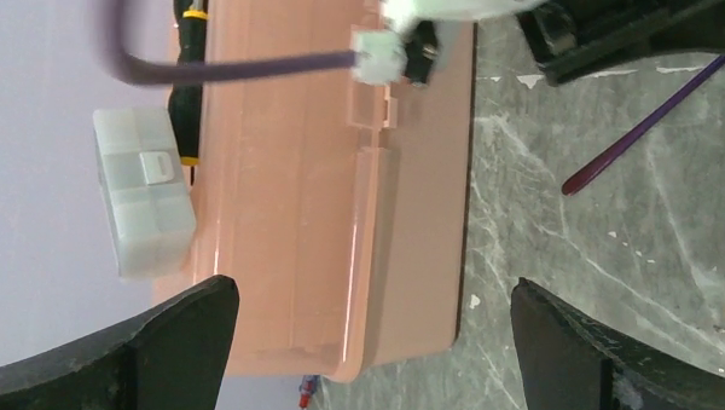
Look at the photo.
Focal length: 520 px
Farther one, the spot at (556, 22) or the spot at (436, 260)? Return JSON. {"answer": "spot at (436, 260)"}
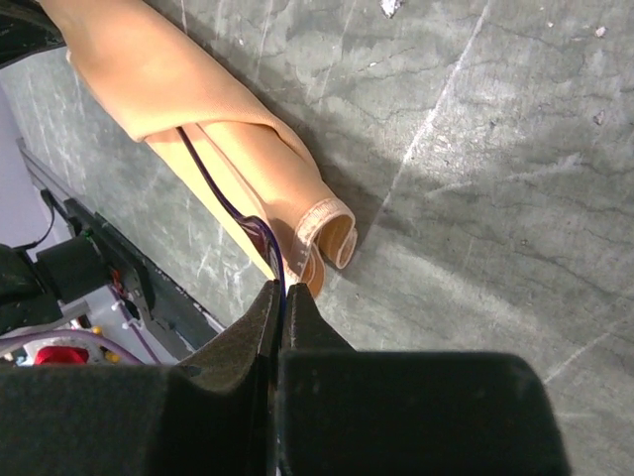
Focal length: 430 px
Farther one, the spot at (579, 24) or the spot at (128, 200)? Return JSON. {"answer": "spot at (128, 200)"}
